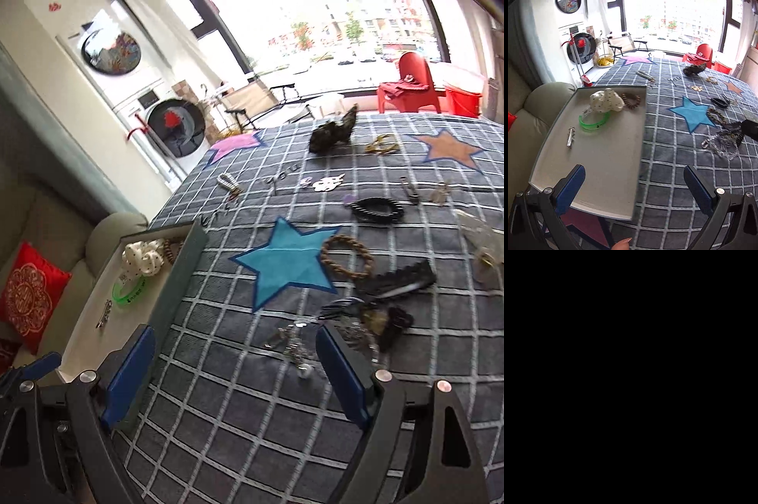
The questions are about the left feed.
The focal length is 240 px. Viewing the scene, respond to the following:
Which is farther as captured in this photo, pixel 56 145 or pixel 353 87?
pixel 353 87

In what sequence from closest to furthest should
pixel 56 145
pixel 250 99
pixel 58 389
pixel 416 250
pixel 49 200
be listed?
pixel 58 389, pixel 416 250, pixel 56 145, pixel 49 200, pixel 250 99

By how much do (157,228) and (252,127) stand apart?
4.431 ft

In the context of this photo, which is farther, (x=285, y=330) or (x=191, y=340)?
(x=191, y=340)

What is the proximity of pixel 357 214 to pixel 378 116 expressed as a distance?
0.323 m

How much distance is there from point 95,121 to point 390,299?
130.5 cm

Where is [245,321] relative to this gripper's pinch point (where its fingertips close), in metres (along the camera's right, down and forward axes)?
(0.001, 0.027, 0.106)

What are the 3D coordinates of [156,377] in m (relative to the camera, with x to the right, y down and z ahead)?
(-0.106, 0.142, 0.228)

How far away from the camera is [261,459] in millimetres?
138

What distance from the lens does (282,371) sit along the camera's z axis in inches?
7.31

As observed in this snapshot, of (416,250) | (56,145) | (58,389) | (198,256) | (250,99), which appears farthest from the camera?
(250,99)

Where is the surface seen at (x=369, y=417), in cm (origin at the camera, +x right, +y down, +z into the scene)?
(3.9, 5.2, 5.6)

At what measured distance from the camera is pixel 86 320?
33.6 cm

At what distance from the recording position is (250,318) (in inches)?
9.19

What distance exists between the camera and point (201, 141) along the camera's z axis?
176.0 centimetres

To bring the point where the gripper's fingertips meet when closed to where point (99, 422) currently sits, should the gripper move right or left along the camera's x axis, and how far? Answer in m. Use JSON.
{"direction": "left", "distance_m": 0.037}

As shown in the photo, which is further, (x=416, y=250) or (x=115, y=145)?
(x=115, y=145)

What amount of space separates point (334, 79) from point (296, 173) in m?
1.901

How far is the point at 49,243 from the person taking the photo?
2.733 ft

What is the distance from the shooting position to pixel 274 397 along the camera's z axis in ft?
0.567

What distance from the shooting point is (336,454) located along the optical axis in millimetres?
122

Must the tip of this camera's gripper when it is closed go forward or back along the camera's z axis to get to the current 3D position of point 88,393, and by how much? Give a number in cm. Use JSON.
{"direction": "back", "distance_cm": 7.2}

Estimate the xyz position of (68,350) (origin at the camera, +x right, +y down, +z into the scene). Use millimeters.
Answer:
(-313, 165, 293)

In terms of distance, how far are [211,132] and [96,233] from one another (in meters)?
1.621

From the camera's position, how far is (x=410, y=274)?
0.184 metres

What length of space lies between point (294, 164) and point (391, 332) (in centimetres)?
31.1

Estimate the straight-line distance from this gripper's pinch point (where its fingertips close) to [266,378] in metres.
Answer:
0.092
